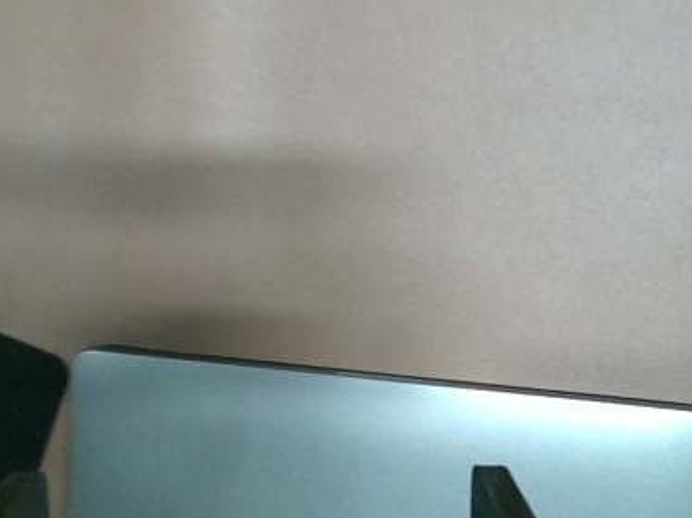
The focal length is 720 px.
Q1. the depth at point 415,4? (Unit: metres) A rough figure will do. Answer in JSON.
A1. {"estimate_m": 0.32}

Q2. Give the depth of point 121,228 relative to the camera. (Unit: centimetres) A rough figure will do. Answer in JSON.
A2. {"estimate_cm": 34}

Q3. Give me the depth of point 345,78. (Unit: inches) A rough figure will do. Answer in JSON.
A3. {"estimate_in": 13}

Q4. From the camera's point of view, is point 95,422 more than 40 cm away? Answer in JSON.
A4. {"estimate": false}

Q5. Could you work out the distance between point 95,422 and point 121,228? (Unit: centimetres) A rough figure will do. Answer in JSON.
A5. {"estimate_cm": 9}

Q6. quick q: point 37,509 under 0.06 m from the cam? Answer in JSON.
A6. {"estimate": false}

